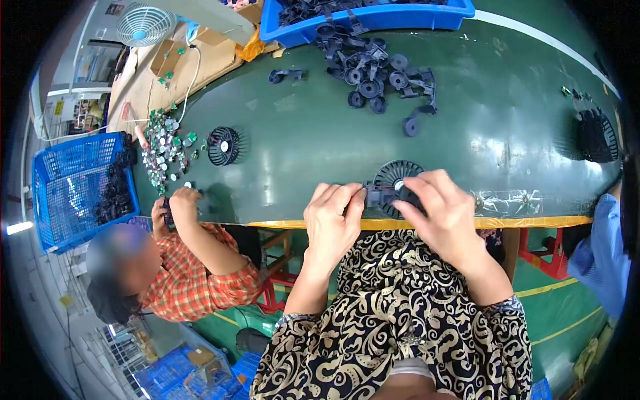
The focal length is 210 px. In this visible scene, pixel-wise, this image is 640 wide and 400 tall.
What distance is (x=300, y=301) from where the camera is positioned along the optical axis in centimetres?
33.6

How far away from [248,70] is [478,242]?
0.534 metres

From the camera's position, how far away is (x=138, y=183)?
0.657 meters

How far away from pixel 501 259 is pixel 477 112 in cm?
96.7

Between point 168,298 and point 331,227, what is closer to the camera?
point 331,227

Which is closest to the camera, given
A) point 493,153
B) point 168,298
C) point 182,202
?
point 493,153

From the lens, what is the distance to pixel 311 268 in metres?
0.302

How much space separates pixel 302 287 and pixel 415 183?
0.235 m

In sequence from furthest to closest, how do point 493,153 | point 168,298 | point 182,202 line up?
point 168,298 → point 182,202 → point 493,153

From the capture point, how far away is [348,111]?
1.037 feet

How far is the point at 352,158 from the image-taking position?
0.331 m

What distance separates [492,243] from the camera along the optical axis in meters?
0.753

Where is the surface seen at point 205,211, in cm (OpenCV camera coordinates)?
(-30.4, 1.0, 46.8)

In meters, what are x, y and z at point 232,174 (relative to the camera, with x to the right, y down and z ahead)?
(-0.204, -0.075, 0.430)

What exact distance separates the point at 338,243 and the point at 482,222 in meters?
0.246

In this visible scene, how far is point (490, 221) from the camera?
26.0cm

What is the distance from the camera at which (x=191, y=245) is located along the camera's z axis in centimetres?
39.1

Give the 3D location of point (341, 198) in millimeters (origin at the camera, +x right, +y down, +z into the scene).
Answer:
(25, -13, 275)

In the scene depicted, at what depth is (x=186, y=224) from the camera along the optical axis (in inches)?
15.04

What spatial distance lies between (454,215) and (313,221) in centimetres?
18.3

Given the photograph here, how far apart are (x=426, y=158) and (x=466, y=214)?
0.402 ft

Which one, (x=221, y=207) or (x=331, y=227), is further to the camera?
(x=221, y=207)
